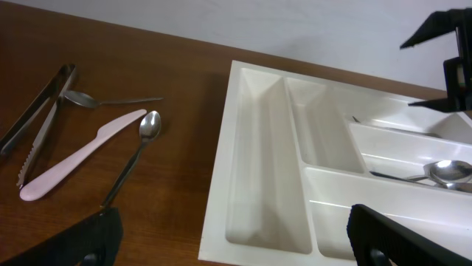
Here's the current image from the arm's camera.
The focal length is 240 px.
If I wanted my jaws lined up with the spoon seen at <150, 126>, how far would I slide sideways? left by 0.111 meters
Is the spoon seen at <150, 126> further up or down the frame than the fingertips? up
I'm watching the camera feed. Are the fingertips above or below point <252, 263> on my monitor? above
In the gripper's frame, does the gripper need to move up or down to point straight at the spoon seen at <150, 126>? down
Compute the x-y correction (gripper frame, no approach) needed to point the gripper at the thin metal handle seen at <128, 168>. left by 0.123 meters, then down by 0.083 meters
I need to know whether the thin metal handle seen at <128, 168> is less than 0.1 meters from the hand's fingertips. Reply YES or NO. NO
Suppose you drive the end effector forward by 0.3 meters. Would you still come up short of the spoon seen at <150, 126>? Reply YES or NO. NO
